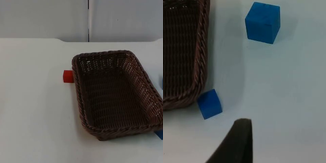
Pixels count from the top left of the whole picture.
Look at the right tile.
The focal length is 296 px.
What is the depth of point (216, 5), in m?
0.613
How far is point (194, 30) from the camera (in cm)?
55.1
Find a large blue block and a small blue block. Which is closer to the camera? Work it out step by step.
Large blue block: at (263, 22), depth: about 49.6 cm
Small blue block: at (209, 104), depth: about 42.4 cm
Depths: 42.4 < 49.6
Closer to the camera: small blue block
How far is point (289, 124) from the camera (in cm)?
42.5
